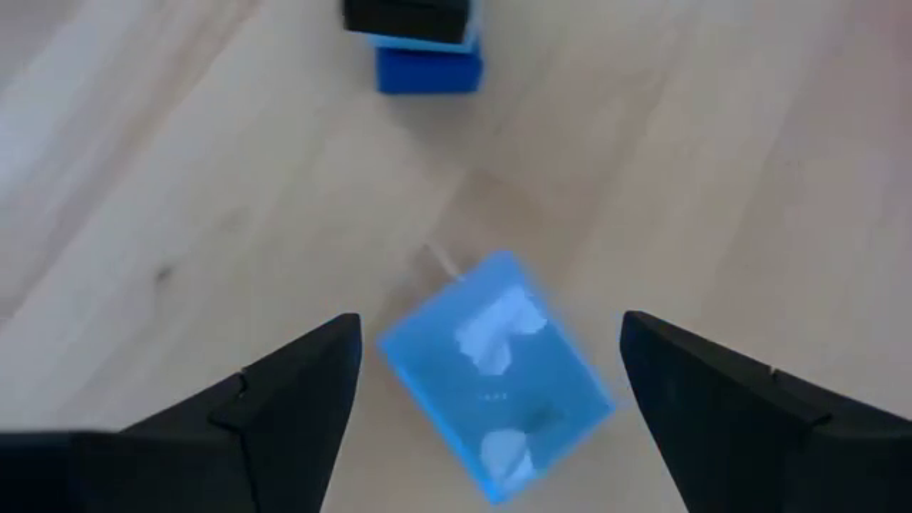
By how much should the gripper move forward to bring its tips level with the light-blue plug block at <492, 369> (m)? 0.010
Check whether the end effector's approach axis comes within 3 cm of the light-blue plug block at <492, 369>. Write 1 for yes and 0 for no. 1
